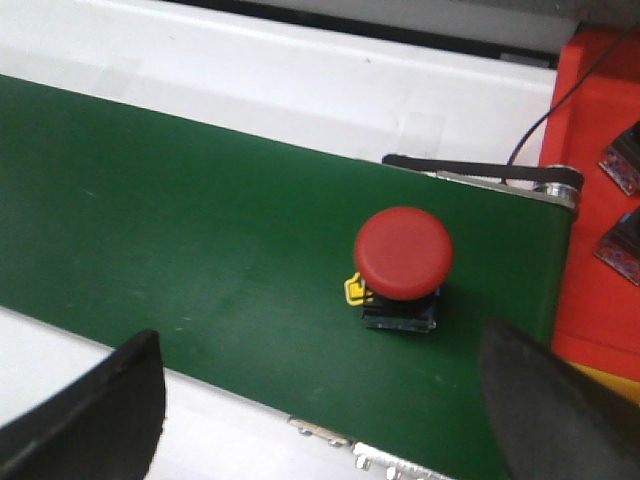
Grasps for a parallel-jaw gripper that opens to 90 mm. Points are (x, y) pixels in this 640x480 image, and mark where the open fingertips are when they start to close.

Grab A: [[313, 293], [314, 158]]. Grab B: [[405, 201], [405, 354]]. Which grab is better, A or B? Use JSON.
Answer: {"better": "B", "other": "misses"}

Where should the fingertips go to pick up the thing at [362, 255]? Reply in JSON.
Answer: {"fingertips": [[332, 262], [470, 283]]}

